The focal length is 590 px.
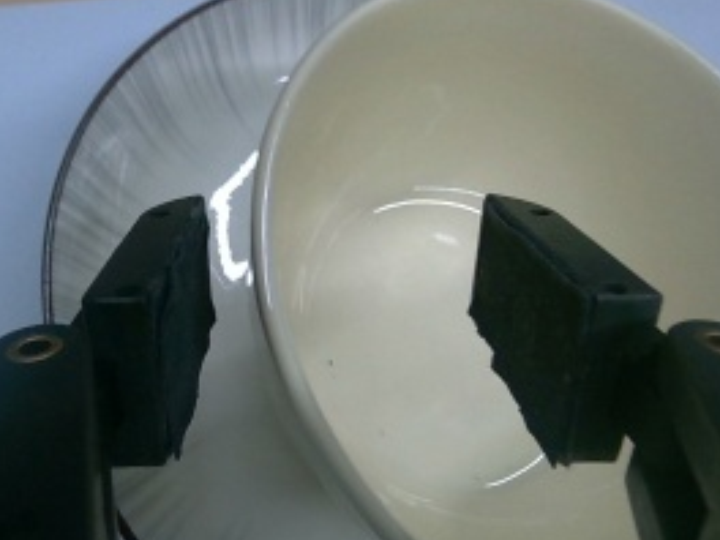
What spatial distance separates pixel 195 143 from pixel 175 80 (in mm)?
16

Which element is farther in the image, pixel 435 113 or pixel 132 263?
pixel 435 113

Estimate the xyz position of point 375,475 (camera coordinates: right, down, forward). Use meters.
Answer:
(0.003, 0.051, 0.147)

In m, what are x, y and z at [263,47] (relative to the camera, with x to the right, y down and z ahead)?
(-0.027, -0.061, 0.161)

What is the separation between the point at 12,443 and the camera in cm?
5.4

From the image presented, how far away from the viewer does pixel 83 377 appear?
6.3cm

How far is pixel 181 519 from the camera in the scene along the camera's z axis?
11.3cm

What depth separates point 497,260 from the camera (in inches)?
4.06

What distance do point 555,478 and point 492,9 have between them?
0.377 ft

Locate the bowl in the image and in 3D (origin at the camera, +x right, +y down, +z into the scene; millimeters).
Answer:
(388, 331), at (7, 17, 163)

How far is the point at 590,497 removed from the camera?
0.147m

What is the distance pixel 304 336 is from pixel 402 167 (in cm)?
5.2

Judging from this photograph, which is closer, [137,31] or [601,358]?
[601,358]

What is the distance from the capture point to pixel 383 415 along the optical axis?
15.3 centimetres

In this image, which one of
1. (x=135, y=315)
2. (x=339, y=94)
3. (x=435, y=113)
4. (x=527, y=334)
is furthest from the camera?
(x=435, y=113)

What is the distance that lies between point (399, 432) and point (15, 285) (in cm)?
10.2

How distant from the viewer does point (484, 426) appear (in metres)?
0.162

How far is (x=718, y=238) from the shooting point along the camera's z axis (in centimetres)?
14.0
